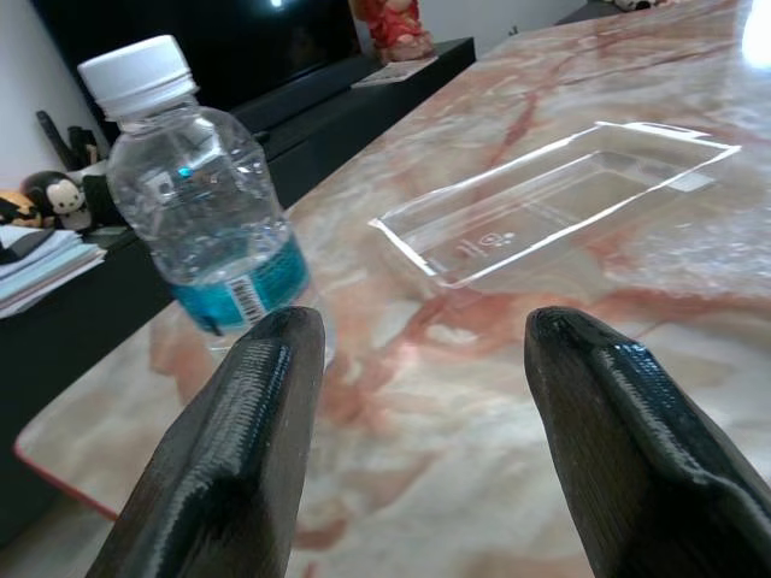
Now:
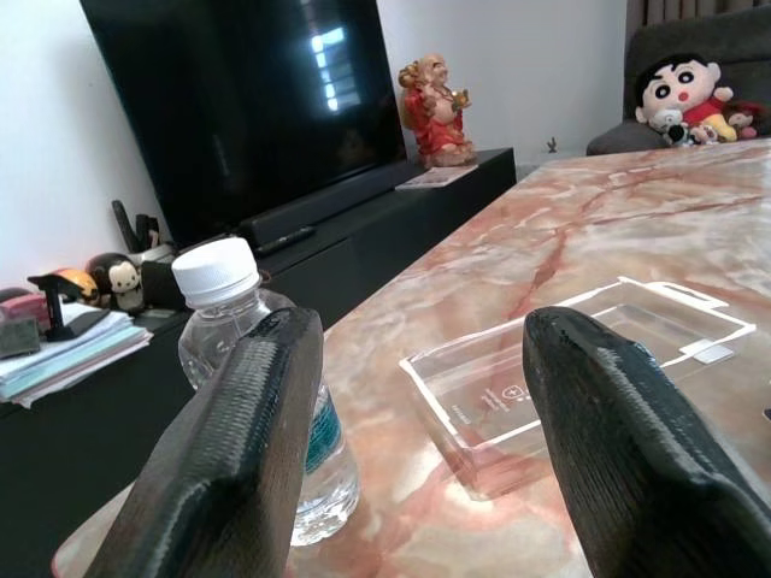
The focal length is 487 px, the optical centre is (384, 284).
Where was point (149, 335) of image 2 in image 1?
[103, 252]
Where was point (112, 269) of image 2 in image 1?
[50, 188]
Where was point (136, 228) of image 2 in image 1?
[70, 142]
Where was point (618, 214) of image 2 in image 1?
[590, 74]
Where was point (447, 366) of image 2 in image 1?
[419, 224]
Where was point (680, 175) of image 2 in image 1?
[652, 32]
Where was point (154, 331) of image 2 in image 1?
[108, 248]
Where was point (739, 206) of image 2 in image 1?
[715, 53]
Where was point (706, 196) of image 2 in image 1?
[680, 48]
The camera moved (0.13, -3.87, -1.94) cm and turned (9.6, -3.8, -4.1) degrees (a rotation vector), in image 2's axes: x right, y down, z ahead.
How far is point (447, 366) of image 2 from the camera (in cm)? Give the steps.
Same point in image 1: (419, 224)
Lens distortion: small
Corrected for the turn = (419, 224) rotated by (-9.6, 3.8, 4.1) degrees = (453, 310)
Shift in y = 310 - 366 = -56 px
Pixels from centre = 310 - 284 = 26 px
Depth = (focal length * move down - pixels from centre * move ahead) / shift = (487 * (-3.87) - 26 * (-1.94)) / (-56) = (-1884.69 - (-50.44)) / (-56) = -1834.25 / (-56) = 32.8 cm
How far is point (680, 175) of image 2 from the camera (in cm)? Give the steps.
Same point in image 1: (652, 32)
Lens distortion: small
Corrected for the turn = (652, 32) rotated by (-9.6, 3.8, 4.1) degrees = (690, 140)
Shift in y = 140 - 175 = -35 px
Pixels from centre = 140 - 284 = -144 px
Depth = (focal length * move down - pixels from centre * move ahead) / shift = (487 * (-3.87) - (-144) * (-1.94)) / (-35) = (-1884.69 - 279.36) / (-35) = -2164.05 / (-35) = 61.8 cm
